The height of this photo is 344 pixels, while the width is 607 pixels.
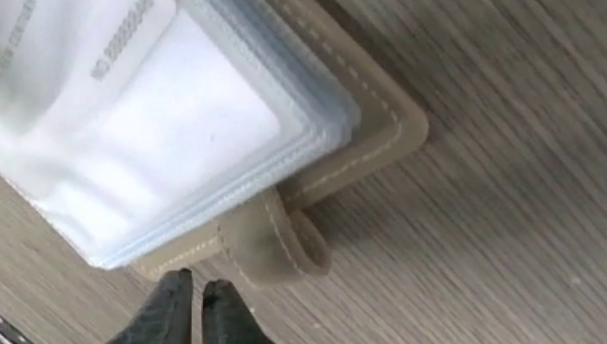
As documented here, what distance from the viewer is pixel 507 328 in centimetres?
15.2

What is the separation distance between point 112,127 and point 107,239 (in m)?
0.039

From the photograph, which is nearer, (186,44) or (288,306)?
(186,44)

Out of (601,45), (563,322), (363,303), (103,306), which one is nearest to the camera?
(601,45)

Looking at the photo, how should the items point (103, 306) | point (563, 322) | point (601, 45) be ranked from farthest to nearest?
1. point (103, 306)
2. point (563, 322)
3. point (601, 45)

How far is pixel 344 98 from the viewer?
12.1cm

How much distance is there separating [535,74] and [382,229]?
0.048m

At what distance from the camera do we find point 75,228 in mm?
164

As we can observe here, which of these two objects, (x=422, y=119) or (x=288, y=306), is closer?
(x=422, y=119)

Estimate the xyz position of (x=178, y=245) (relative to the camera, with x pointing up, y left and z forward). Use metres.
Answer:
(-0.019, 0.032, 0.172)

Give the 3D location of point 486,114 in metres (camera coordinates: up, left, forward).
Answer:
(0.009, -0.029, 0.119)

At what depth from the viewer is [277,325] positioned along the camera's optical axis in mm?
187

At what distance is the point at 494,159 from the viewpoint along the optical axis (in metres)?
0.125

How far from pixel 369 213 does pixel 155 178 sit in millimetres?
45

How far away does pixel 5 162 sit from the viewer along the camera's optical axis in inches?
6.16

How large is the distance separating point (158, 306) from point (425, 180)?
0.055 m

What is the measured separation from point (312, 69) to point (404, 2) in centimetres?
1.8

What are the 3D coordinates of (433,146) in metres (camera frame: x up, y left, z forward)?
(0.004, -0.023, 0.128)

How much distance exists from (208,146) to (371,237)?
0.043 m

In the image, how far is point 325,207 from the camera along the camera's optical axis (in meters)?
0.149

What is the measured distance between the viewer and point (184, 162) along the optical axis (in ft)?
0.437

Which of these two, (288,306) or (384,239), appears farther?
(288,306)

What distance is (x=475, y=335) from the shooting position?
6.17 inches
